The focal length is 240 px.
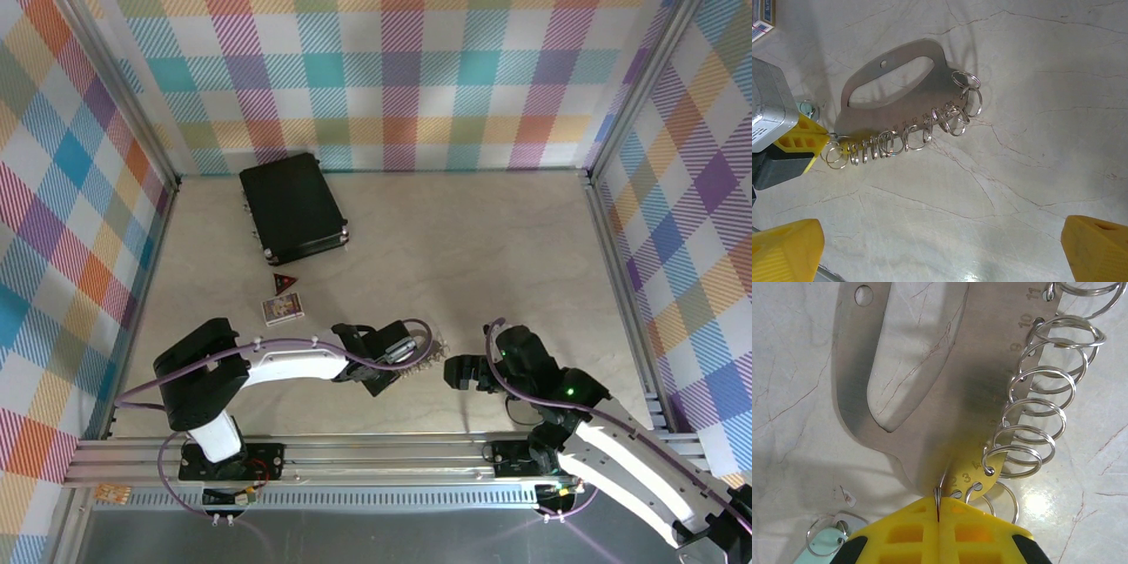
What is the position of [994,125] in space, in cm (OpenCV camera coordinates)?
(3.9, -1.1, 17.3)

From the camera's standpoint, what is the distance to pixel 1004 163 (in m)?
0.166

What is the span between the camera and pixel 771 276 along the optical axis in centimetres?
6.7

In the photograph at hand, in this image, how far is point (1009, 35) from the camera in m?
0.174

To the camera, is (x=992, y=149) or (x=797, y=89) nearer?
(x=992, y=149)

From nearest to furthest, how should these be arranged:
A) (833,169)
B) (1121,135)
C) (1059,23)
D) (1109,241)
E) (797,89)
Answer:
(1109,241) < (1121,135) < (1059,23) < (833,169) < (797,89)

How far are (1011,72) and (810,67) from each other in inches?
9.37

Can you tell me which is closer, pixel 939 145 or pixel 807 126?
pixel 939 145

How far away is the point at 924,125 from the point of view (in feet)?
0.651

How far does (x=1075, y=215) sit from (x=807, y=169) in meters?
0.210

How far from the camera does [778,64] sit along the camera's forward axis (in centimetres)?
31.8

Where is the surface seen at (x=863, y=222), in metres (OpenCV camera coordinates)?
(-0.071, 0.075, 0.220)

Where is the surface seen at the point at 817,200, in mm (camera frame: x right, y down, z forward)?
(-130, 63, 253)

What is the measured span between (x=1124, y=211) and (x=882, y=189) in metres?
0.174

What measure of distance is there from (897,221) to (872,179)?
45 millimetres

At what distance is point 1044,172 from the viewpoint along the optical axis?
0.506 feet

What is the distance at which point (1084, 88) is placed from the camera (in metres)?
0.149

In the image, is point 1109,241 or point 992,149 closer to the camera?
point 1109,241

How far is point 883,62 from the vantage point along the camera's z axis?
22.9cm

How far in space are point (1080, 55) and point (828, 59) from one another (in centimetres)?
24.8

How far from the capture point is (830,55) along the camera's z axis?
0.267 meters

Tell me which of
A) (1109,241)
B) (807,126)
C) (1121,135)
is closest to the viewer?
(1109,241)

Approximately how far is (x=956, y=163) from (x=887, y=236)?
0.090 m
